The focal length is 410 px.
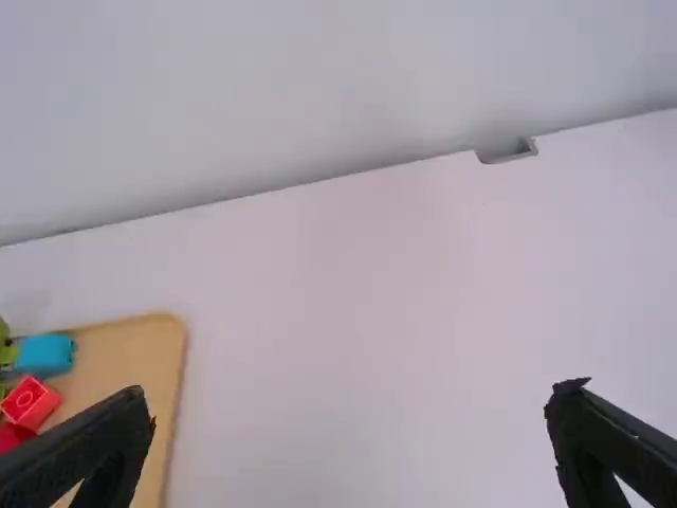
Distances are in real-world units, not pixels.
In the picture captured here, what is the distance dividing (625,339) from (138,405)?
35.6cm

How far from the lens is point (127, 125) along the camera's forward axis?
0.443 meters

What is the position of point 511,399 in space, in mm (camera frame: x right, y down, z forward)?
(124, 107, 311)

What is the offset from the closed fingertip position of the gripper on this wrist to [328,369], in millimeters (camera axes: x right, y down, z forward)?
(-17, 60, 254)

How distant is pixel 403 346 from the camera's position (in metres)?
0.351

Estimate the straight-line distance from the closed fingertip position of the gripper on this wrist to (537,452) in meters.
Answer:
0.255

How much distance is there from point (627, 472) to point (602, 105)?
536mm

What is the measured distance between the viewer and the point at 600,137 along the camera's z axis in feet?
1.533

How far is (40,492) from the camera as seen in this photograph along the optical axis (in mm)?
63

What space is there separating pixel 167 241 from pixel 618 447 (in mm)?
484

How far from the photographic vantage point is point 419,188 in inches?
18.26

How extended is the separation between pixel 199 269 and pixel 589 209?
15.99 inches

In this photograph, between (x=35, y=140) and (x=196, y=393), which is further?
(x=35, y=140)

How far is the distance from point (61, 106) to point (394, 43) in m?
0.343

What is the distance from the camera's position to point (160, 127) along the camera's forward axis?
1.473 ft

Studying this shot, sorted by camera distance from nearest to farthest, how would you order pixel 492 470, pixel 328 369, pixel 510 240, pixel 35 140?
pixel 492 470 → pixel 328 369 → pixel 510 240 → pixel 35 140

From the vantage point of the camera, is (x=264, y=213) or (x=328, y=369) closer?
(x=328, y=369)

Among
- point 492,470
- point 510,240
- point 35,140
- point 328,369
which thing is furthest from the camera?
point 35,140

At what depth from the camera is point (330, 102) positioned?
1.469 feet

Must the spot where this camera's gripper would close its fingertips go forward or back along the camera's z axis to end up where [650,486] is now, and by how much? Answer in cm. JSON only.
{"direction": "back", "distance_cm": 3.1}

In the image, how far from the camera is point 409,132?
19.23 inches

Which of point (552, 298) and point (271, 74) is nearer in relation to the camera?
point (552, 298)

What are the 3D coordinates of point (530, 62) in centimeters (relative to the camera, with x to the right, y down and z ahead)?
(19.4, -20.8, 43.5)

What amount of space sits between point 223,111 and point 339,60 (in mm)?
134

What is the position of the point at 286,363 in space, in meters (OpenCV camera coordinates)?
(-0.054, 0.092, 0.359)

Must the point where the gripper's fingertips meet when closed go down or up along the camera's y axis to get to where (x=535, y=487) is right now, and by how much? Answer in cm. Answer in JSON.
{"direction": "down", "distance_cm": 12.0}

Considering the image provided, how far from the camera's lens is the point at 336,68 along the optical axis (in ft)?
1.373
